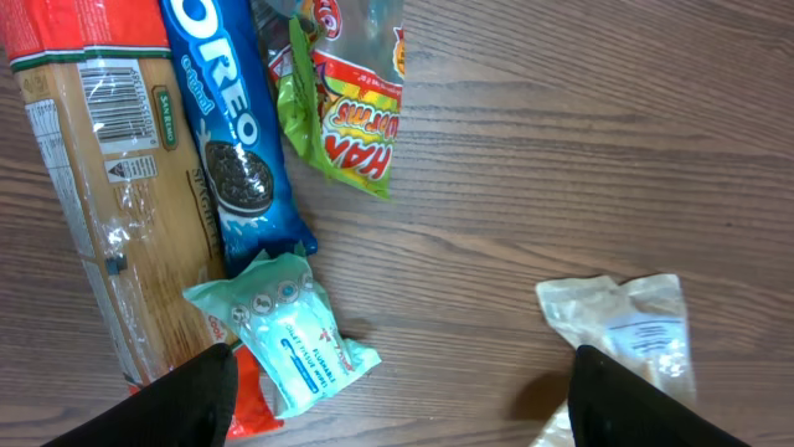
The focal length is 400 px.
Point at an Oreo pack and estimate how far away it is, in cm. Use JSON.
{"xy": [230, 107], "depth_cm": 22.0}
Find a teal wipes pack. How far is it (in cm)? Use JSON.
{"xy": [271, 304], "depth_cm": 23.6}
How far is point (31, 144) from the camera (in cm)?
23.3
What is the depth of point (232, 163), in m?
0.23
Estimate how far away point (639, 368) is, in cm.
38.5
